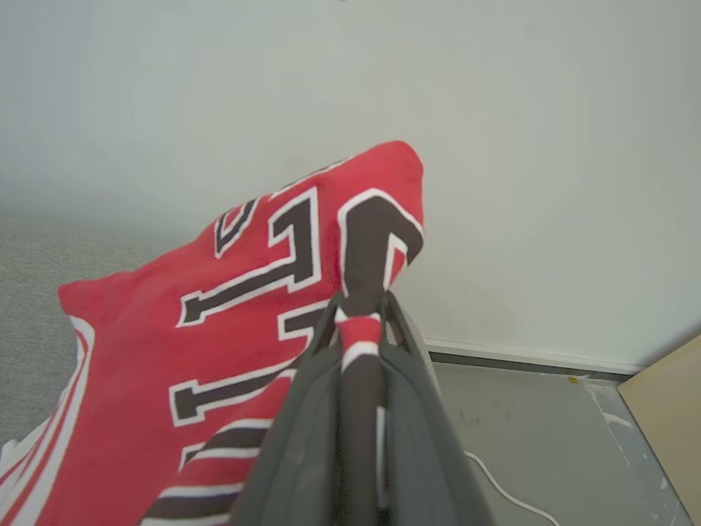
(1) Tell me how far into the scene the point at 336,48 sits, measured from the camera. (in m)
Solution: 0.359 metres.
(2) How far is the point at 207,131 from the pale wall at 563,146 in m? Answer "None" if you can't see it.
Solution: 0.410 metres.
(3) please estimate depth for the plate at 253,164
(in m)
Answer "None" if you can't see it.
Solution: None
(4) Can you tell how far the point at 614,335 is from the camera in m?
Solution: 0.669 metres.
